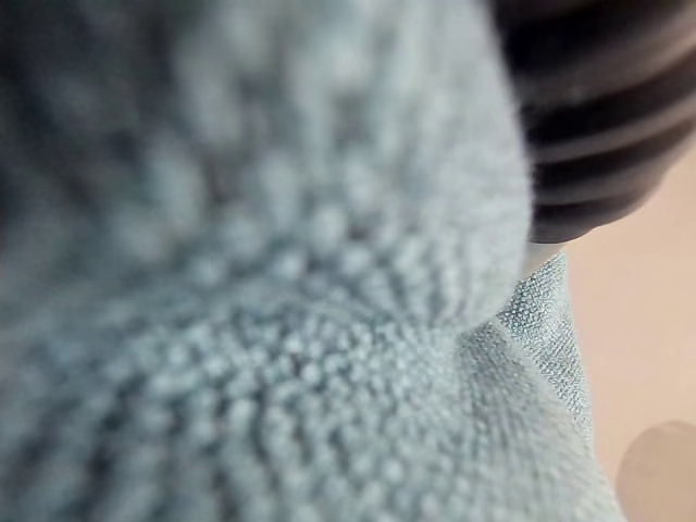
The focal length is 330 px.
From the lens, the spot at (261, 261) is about 0.052 metres away.
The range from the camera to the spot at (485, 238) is 0.066 metres.
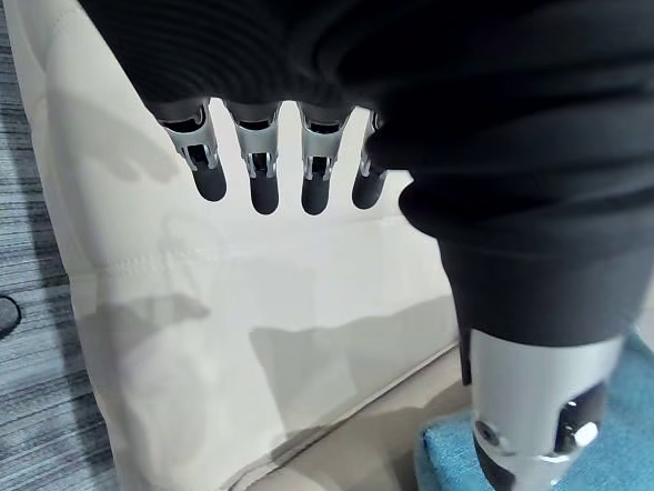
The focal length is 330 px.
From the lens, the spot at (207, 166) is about 0.144 metres away.
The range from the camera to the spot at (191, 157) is 0.138 metres.
